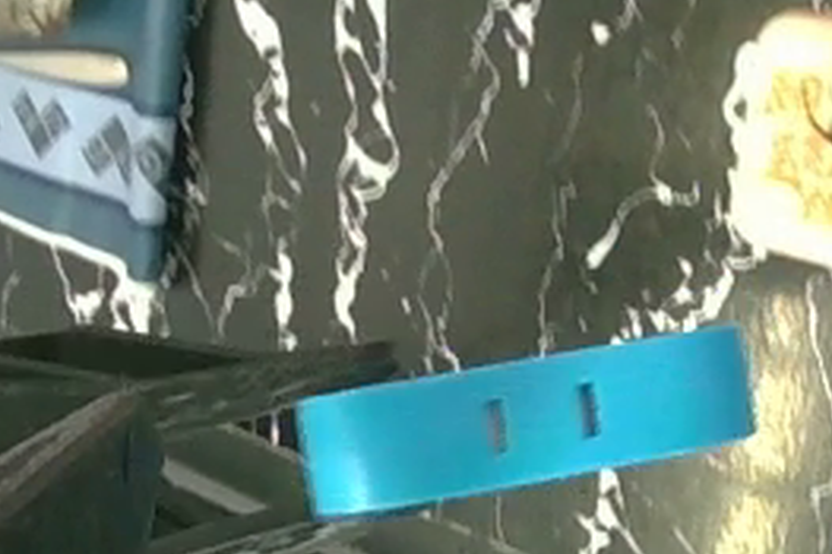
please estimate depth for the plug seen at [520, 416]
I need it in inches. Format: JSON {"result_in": 6.4}
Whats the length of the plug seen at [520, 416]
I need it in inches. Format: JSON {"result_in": 2.4}
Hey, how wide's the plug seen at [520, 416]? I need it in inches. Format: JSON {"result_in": 0.6}
